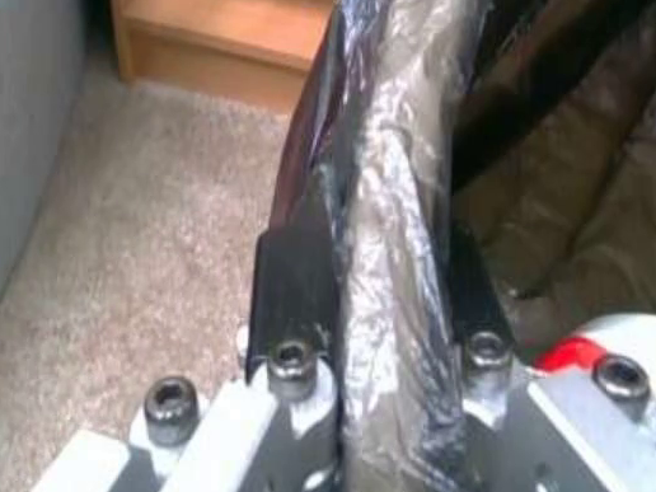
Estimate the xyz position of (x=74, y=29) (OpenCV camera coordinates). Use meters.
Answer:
(-0.275, -0.175, 0.649)

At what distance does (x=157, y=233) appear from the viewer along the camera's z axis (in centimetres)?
59.0

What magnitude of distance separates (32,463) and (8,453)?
1.9cm

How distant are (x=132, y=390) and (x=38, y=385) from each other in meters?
0.073

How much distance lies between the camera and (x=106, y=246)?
0.574m

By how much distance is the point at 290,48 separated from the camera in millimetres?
657

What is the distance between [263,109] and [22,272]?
0.285 meters

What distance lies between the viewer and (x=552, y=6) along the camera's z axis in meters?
0.194

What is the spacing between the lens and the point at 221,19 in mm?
674

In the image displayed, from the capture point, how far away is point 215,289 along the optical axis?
22.26 inches

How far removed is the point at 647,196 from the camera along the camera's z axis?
235 mm

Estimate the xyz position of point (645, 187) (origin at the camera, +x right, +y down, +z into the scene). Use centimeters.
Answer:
(11.8, -1.7, 23.4)

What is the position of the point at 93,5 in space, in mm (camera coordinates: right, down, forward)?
(-277, -213, 709)

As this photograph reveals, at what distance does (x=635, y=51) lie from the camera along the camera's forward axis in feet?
0.710

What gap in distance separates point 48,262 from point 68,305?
4.5 cm

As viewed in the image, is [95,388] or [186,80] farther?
[186,80]

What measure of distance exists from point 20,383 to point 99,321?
0.236 ft

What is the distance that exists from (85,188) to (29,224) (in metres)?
0.061

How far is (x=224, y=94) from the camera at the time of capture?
0.699 metres
